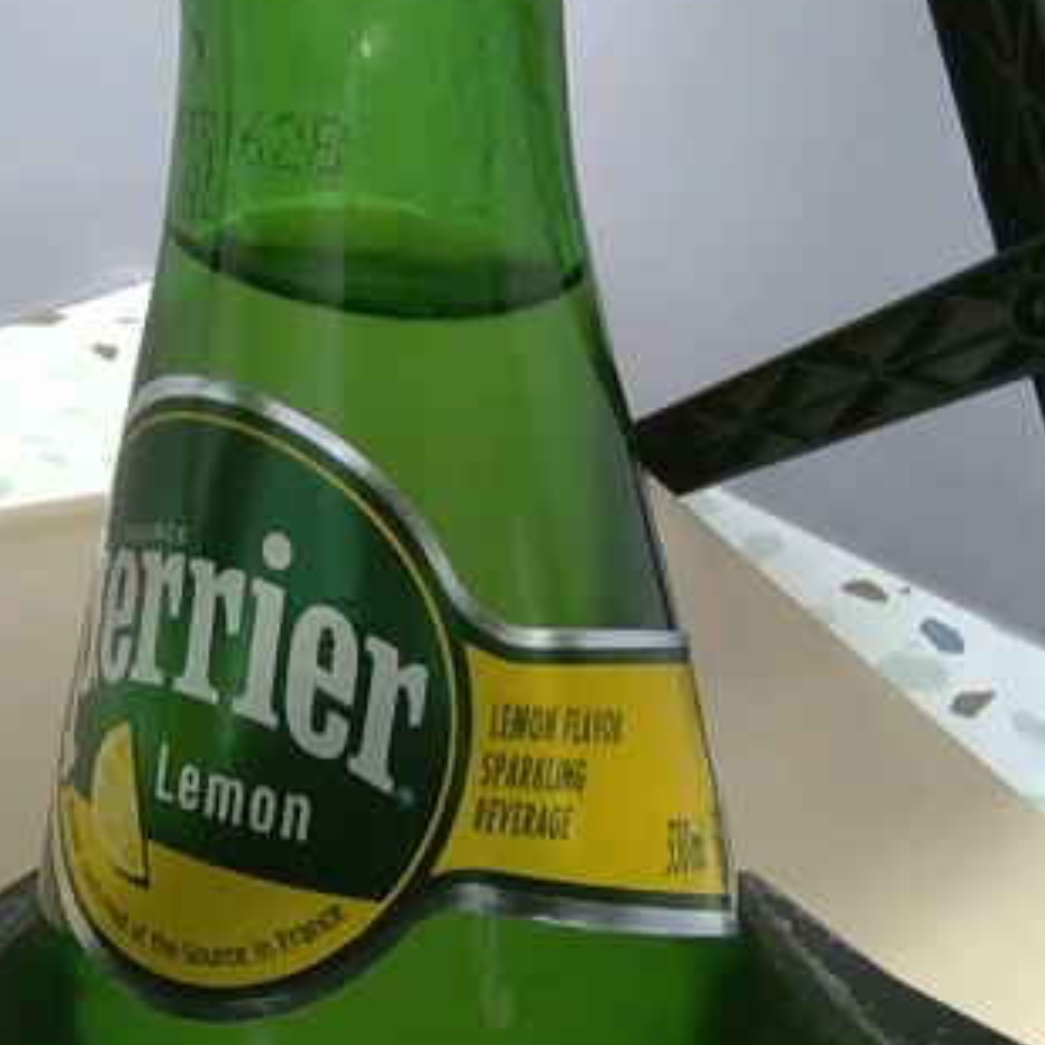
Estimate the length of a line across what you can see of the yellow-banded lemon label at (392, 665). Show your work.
True size: about 4.2 cm
Endpoints: (71, 719), (607, 630)
Apparent size = sqrt((607 - 71)^2 + (719 - 630)^2) = 543 px
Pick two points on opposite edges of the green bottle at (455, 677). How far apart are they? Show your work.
True size: about 4.8 cm
Endpoints: (75, 677), (689, 677)
Apparent size = 689 - 75 = 614 px
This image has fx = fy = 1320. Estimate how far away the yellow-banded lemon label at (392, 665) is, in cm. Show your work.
Distance = focal length * true size / apparent size = 1320 * 4.2 / 543 = 10.2 cm
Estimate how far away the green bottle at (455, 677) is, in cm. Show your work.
Distance = focal length * true size / apparent size = 1320 * 4.8 / 614 = 10.3 cm
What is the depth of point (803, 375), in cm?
33.2
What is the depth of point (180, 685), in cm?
9.5
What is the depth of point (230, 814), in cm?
9.5
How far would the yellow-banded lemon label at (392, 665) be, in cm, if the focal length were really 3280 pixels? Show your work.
Distance = focal length * true size / apparent size = 3280 * 4.2 / 543 = 25.4 cm
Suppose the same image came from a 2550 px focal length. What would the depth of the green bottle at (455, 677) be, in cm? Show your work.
Distance = focal length * true size / apparent size = 2550 * 4.8 / 614 = 19.9 cm
